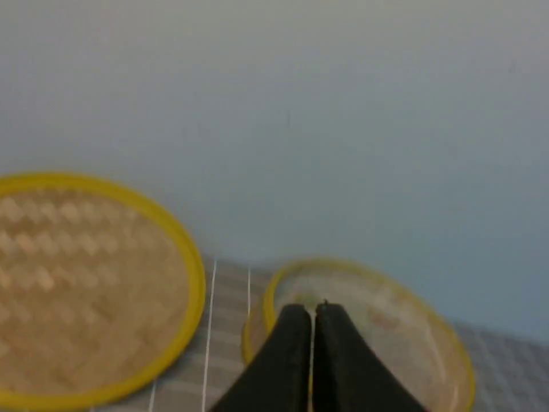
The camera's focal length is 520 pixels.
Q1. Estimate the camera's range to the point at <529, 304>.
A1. 80.5 cm.

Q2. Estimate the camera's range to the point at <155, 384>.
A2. 48.3 cm.

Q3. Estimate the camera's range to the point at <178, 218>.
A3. 66.4 cm.

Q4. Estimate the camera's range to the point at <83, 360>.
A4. 45.7 cm.

